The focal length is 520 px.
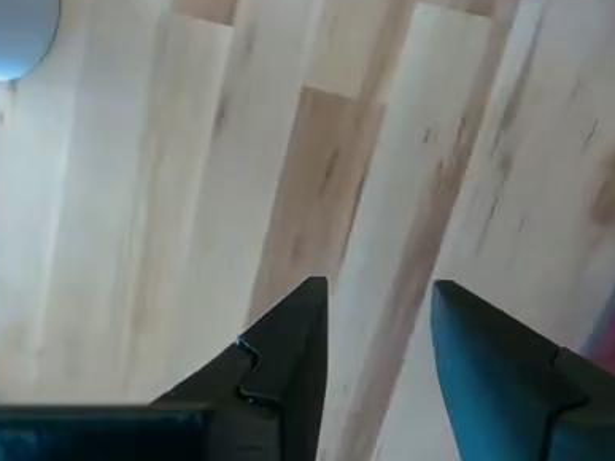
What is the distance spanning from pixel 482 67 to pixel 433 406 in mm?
166

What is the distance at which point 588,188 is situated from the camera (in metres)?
0.215

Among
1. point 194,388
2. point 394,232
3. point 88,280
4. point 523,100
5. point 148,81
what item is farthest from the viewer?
point 88,280

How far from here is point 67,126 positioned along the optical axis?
310 mm

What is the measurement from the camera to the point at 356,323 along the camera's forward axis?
26.5 centimetres

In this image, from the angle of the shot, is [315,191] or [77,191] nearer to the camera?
[315,191]

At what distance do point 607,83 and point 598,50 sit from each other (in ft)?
0.047

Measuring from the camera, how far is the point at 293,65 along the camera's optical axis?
0.253 meters

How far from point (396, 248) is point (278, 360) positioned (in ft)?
0.611

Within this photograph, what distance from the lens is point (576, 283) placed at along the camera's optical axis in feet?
0.731

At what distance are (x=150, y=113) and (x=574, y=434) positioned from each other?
0.900 ft

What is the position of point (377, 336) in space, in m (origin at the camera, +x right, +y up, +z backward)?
(0.036, -0.054, -0.262)

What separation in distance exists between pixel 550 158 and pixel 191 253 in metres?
0.193

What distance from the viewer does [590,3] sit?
0.663ft

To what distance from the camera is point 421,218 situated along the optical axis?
0.243 m

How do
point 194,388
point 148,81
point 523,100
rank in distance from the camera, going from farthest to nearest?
1. point 148,81
2. point 523,100
3. point 194,388

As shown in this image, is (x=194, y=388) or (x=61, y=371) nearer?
(x=194, y=388)

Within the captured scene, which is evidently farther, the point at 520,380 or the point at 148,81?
the point at 148,81

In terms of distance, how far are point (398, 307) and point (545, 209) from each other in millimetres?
84

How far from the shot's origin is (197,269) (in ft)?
0.966

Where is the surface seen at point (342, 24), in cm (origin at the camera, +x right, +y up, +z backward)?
(1.7, 9.8, -24.1)

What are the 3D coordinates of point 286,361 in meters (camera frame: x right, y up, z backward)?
(-0.003, -0.018, -0.071)

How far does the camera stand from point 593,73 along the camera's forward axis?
0.206 meters
